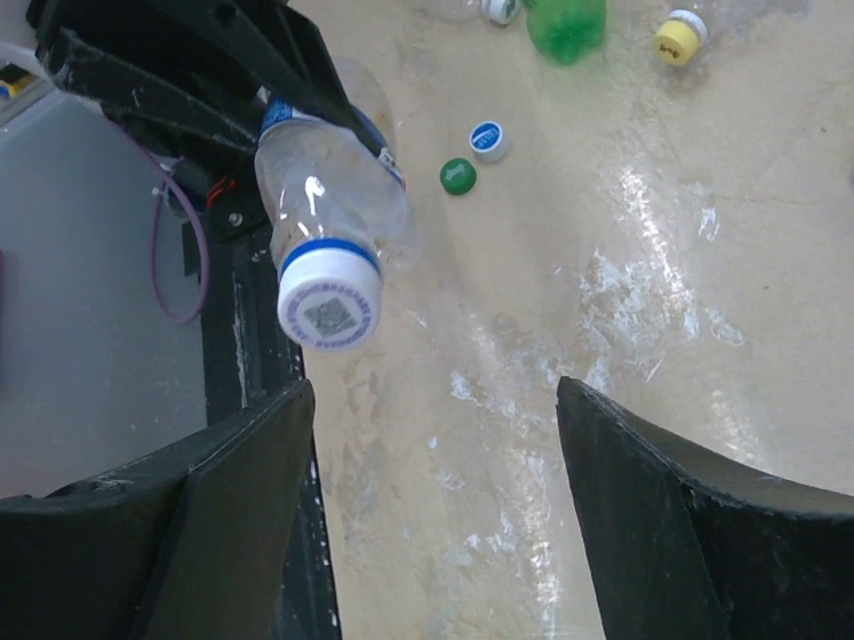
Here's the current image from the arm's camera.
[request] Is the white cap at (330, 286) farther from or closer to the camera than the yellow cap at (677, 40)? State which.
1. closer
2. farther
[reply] 1. closer
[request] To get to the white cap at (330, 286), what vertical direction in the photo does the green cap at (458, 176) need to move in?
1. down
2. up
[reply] 1. down
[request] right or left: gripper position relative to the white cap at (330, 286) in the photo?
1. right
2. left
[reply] 1. right
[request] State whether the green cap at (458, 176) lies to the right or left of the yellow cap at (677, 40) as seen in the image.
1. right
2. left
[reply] 2. left
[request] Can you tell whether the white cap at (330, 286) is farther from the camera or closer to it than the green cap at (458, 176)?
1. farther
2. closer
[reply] 2. closer
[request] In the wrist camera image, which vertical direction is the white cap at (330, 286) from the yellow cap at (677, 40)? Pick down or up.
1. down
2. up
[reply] 1. down
